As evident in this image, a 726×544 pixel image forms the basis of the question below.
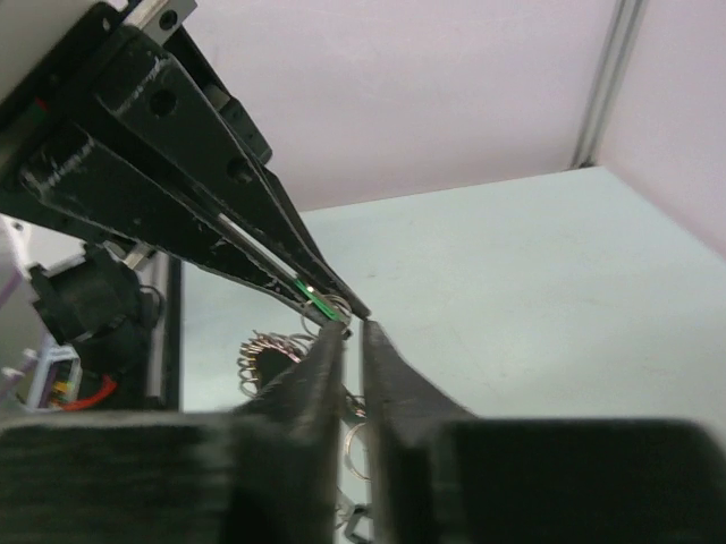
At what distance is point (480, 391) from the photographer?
0.500 metres

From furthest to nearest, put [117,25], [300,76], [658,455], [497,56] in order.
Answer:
[497,56]
[300,76]
[117,25]
[658,455]

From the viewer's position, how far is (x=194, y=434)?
0.112ft

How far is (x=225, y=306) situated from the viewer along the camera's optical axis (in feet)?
1.963

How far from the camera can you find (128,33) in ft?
0.405

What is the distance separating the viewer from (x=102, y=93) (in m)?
0.120

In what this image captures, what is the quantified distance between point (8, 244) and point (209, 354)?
0.407m

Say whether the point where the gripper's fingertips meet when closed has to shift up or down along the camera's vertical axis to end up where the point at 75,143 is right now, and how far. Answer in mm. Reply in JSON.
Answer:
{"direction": "up", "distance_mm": 50}

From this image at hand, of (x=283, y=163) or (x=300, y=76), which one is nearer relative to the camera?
(x=300, y=76)

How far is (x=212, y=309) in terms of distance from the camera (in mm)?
594

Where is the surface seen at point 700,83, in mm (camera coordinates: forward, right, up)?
(653, 450, 252)

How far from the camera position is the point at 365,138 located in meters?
0.781

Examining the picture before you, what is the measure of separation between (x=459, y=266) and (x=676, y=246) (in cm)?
30.8

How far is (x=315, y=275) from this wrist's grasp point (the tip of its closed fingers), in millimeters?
34

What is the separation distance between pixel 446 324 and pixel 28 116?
1.626 ft

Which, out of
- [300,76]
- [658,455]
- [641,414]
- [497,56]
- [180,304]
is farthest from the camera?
[497,56]

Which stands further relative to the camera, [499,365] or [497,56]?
[497,56]

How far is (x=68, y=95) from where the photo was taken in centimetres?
12.1

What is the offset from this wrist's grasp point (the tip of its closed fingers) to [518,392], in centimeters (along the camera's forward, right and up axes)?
(34.9, 16.2, -10.5)

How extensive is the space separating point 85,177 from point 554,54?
80.8 centimetres

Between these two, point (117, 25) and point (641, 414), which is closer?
point (117, 25)

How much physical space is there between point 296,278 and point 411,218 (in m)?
0.577

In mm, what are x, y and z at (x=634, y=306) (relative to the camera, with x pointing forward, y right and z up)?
(590, 327, -42)

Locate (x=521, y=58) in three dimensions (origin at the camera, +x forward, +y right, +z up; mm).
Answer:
(758, 245, 331)

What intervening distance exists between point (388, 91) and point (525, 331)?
0.412 m

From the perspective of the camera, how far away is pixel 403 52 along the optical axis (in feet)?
2.323

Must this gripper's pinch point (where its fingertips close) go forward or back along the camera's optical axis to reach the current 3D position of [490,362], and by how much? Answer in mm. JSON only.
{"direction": "forward", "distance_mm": 379}
